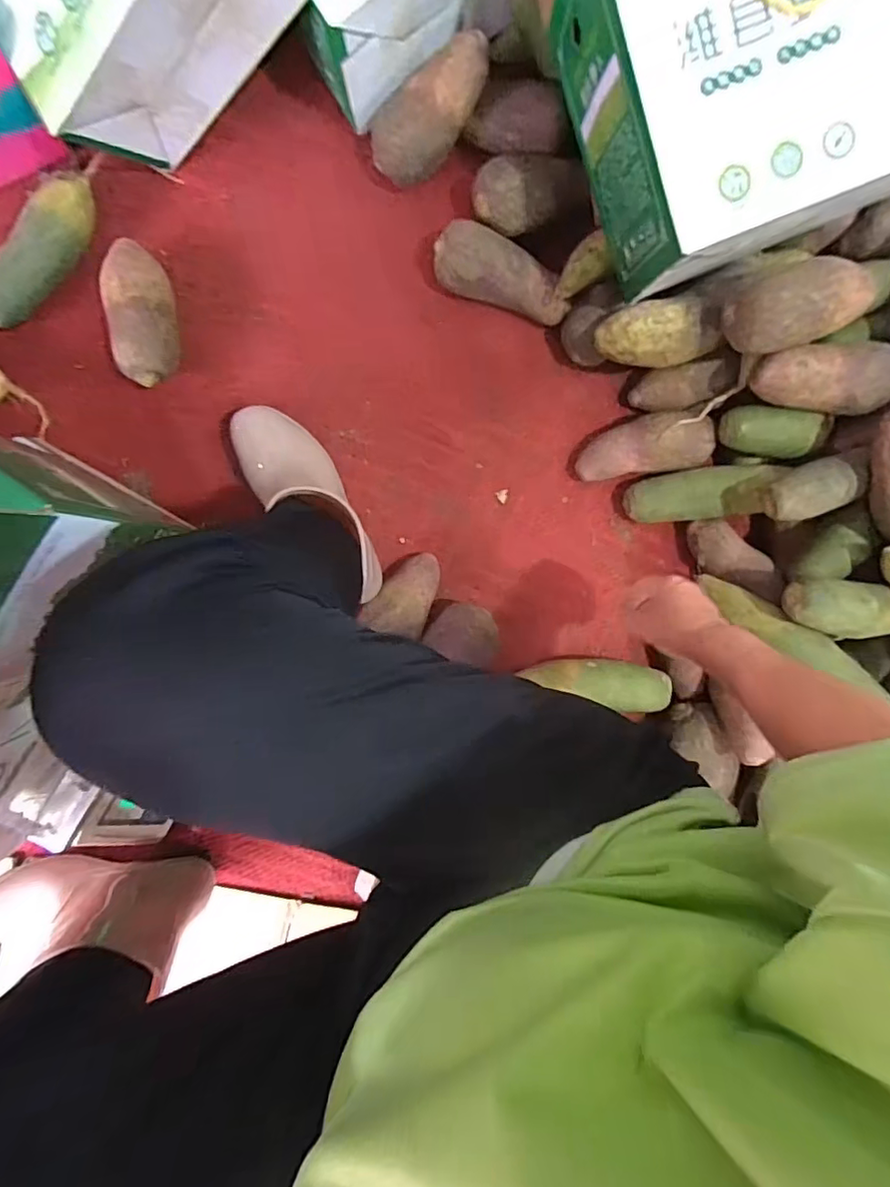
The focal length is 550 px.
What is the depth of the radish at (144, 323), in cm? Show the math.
Endpoints: (124, 238), (154, 387)
Actual span: about 16.2 cm
Apparent span = sqrt((154 - 124)^2 + (387 - 238)^2) = 152 px
Distance = focal length * actual span / apparent span = 550 * 16.2 / 152 = 58.6 cm
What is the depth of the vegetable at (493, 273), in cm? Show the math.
Endpoints: (434, 243), (568, 310)
Actual span: about 17.1 cm
Apparent span = sqrt((568 - 434)^2 + (310 - 243)^2) = 150 px
Distance = focal length * actual span / apparent span = 550 * 17.1 / 150 = 62.7 cm
